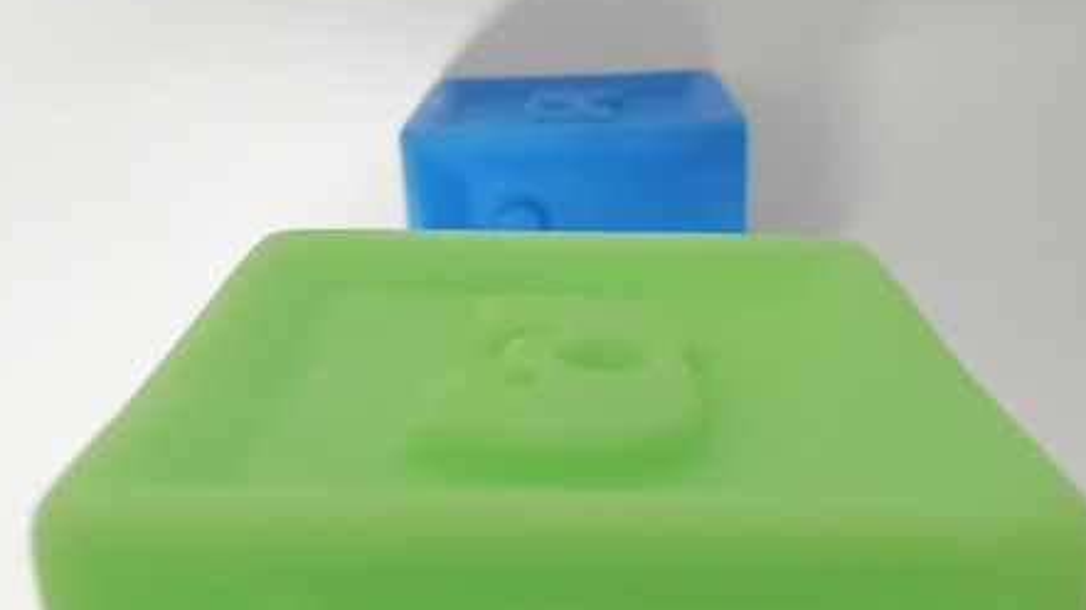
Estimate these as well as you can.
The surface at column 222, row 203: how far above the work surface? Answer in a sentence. Its height is 0.0 centimetres.
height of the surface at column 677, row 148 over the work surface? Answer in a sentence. It's 5.1 centimetres up.
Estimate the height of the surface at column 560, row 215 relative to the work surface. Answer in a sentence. It's 4.9 centimetres up.
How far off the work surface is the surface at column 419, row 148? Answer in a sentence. Its height is 5.0 centimetres.
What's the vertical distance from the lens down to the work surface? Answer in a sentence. It's 24.1 centimetres up.
